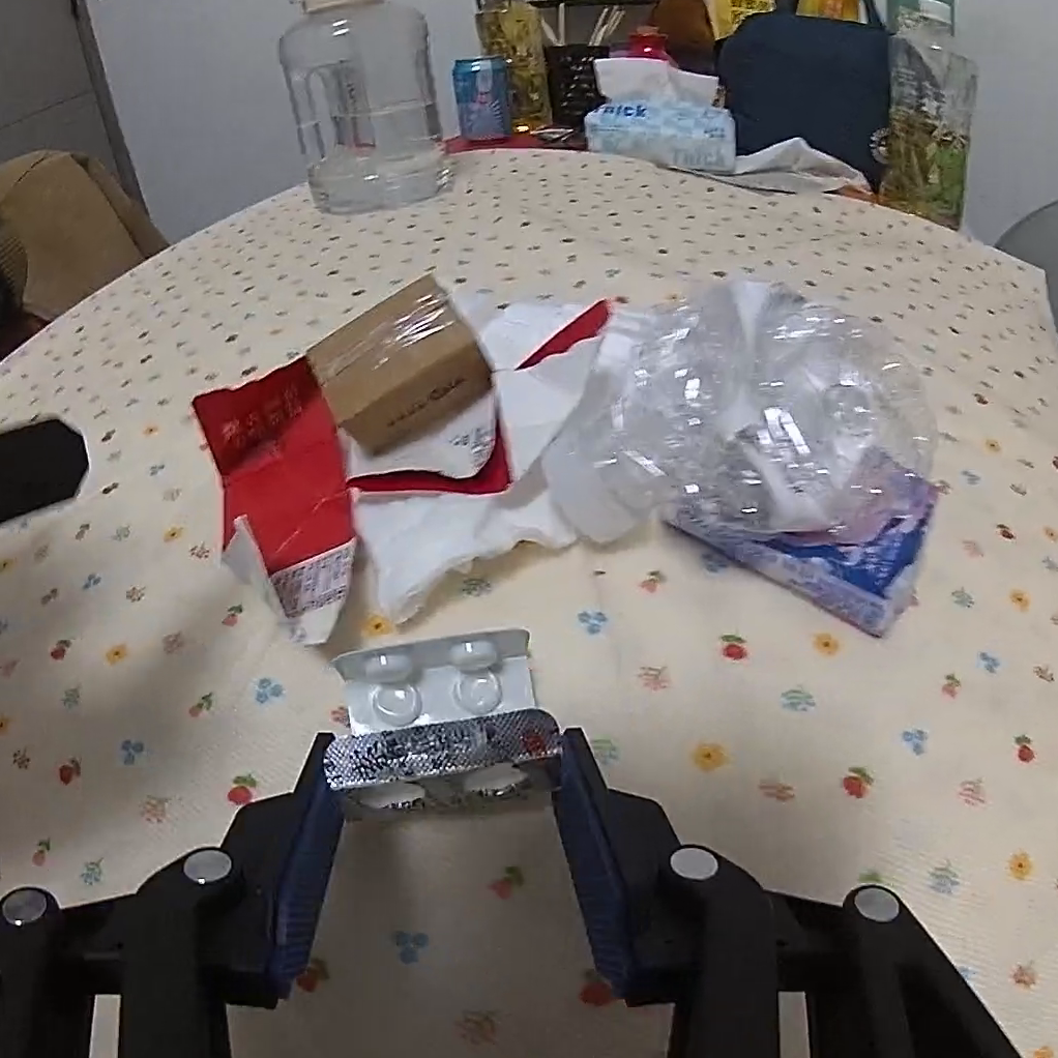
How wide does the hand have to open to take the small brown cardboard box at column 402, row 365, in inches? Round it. 2
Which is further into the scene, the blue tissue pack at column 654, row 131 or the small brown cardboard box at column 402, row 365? blue tissue pack
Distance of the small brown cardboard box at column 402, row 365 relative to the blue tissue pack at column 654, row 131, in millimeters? 477
